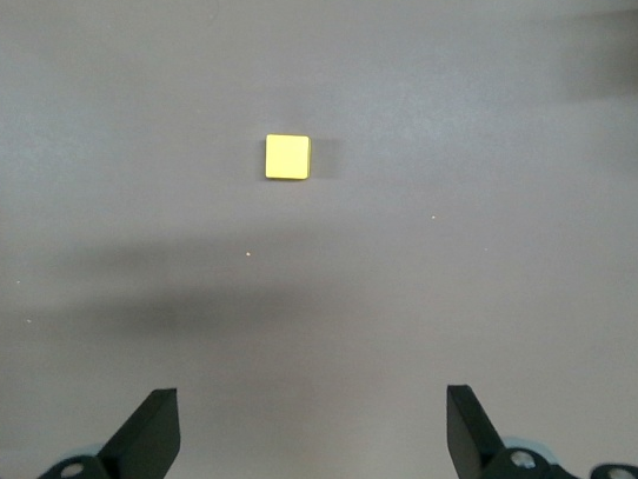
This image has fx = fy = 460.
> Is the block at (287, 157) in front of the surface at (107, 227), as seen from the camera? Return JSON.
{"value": true}
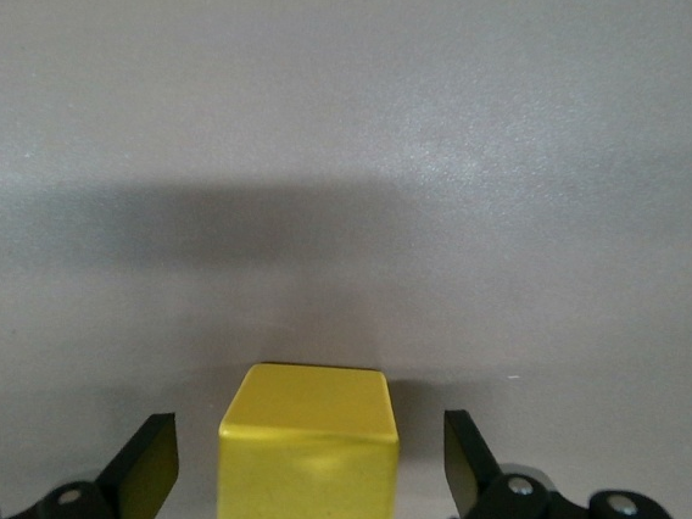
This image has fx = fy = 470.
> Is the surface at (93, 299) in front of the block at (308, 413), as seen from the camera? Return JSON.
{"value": false}
